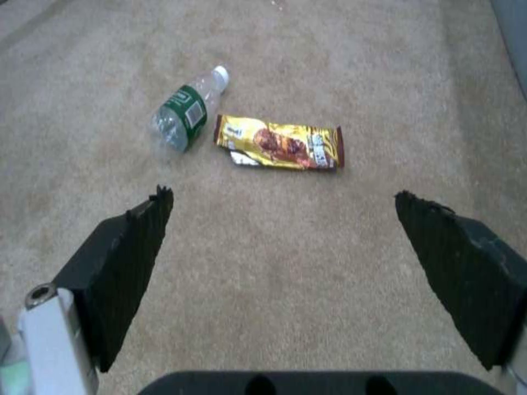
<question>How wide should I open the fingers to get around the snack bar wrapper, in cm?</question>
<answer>6.5</answer>
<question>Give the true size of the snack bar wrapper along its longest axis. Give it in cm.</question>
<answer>20.6</answer>
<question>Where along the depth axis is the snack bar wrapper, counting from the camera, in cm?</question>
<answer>42.9</answer>
